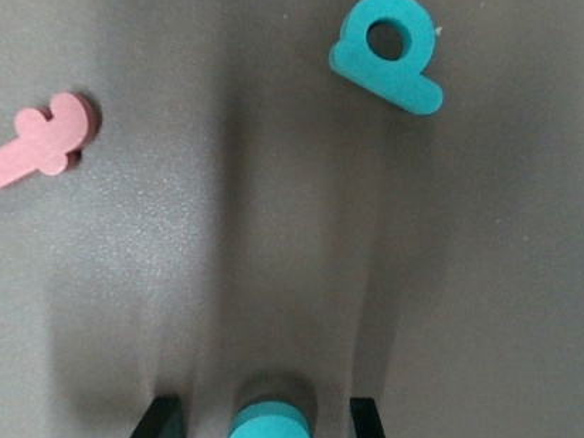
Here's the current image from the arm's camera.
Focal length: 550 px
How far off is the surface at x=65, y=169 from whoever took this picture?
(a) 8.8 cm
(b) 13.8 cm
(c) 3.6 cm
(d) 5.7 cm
(b)

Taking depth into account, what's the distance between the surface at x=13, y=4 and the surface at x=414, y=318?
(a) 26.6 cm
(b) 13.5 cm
(b)

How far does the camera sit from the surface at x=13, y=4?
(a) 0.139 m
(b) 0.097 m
(a)

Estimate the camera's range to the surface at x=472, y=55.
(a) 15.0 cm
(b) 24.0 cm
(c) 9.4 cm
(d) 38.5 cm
(a)

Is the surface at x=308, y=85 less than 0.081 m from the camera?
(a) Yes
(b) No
(b)

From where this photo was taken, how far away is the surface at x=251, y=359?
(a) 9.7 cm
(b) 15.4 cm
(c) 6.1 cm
(b)

